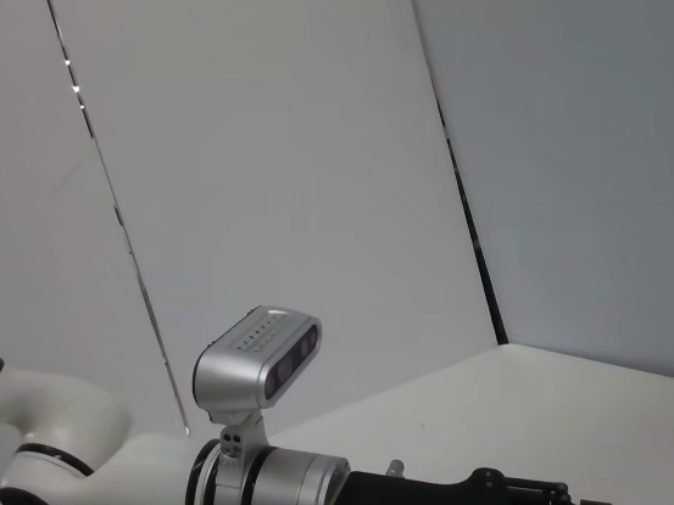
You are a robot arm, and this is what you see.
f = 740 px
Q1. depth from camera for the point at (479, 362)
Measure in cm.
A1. Somewhere near 91.3 centimeters.

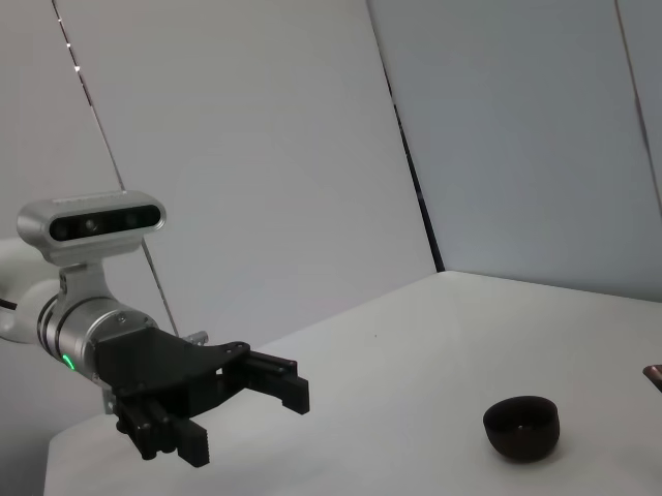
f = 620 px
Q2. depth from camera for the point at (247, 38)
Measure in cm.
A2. Somewhere near 82.9 centimeters.

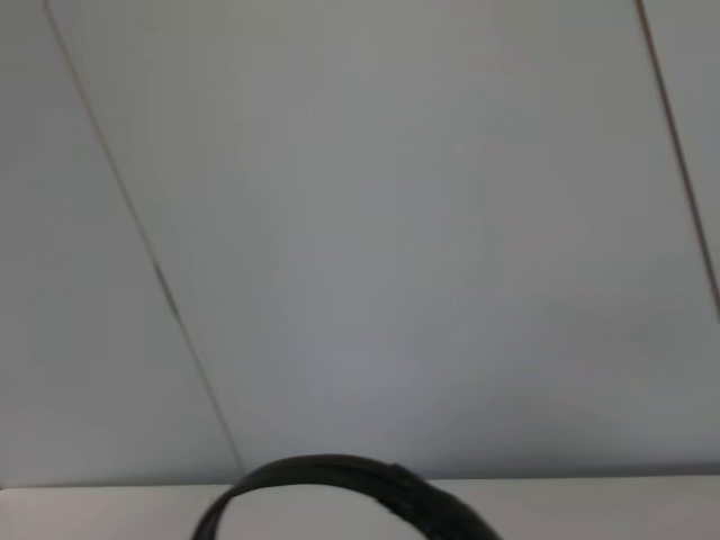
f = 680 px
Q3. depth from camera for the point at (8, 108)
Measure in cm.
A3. Somewhere near 57.1 centimeters.

